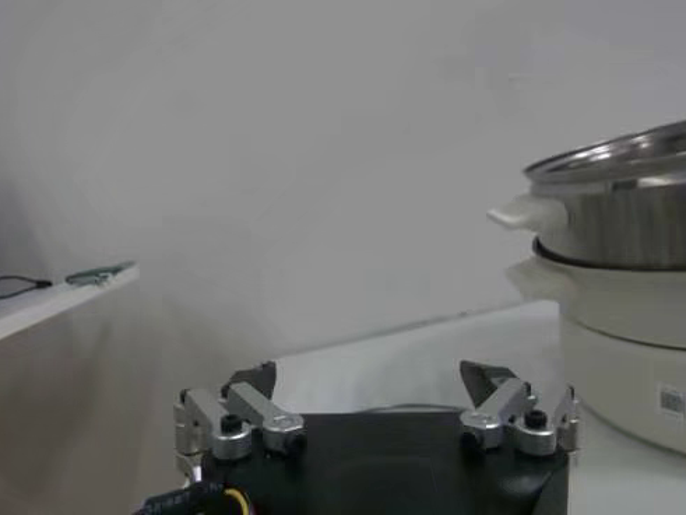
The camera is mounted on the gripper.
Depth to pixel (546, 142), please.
65.9 centimeters.
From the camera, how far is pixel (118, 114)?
72.4 centimeters.
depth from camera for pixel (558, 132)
65.4 centimeters.
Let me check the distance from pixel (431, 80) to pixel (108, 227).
56.4 centimeters.
